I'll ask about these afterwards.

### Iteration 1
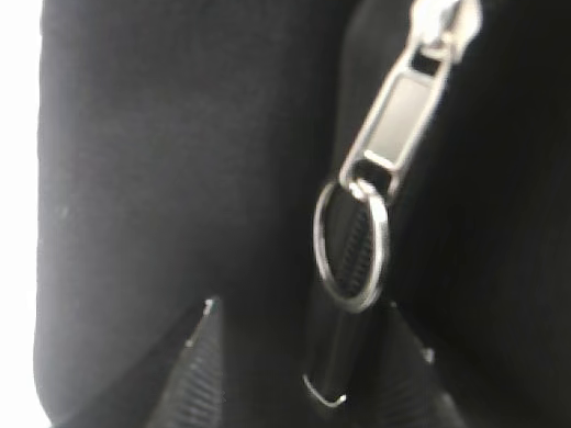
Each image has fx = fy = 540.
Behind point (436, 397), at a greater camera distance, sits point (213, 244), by 5.0 cm.
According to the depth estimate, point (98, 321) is 14.0 cm from the camera.
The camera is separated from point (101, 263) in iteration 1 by 13.6 cm.

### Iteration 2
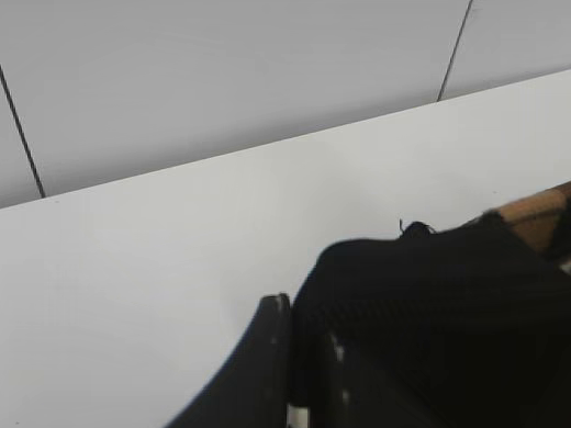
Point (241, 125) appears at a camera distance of 46.7 cm.
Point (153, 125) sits 43.0 cm from the camera.
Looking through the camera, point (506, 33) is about 52.8 cm away.
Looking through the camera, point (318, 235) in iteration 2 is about 39.9 cm away.
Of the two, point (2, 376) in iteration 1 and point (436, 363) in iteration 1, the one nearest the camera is point (436, 363) in iteration 1.

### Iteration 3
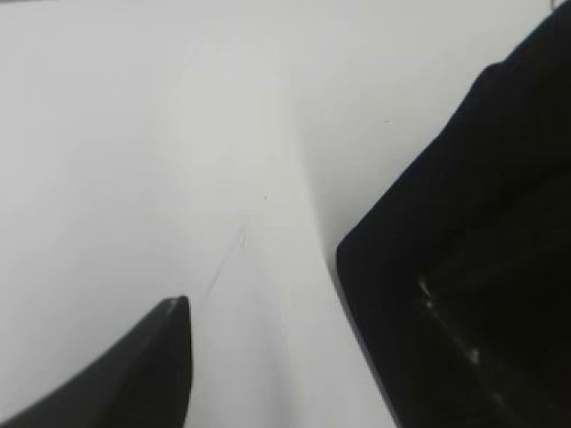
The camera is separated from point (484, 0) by 40.8 cm.
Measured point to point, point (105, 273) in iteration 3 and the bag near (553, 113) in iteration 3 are 21.3 cm apart.
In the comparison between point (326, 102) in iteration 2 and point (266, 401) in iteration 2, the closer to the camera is point (266, 401) in iteration 2.
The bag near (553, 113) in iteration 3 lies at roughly 14.1 cm from the camera.
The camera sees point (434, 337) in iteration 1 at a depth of 9.8 cm.
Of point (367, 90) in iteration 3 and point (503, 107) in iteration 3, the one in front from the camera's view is point (503, 107) in iteration 3.
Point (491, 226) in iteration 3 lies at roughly 17.3 cm from the camera.
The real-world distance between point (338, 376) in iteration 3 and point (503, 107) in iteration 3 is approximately 15.4 cm.
